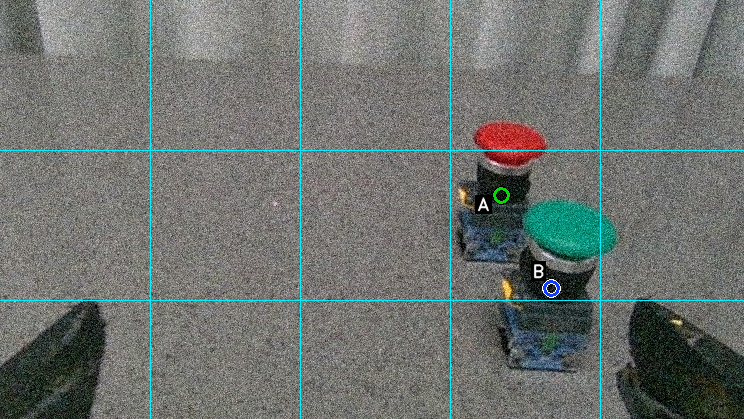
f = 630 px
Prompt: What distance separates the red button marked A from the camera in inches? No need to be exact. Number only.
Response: 14

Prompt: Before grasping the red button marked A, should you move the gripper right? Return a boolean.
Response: true

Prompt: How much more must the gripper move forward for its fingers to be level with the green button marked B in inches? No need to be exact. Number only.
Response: 5

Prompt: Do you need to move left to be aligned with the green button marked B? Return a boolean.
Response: false

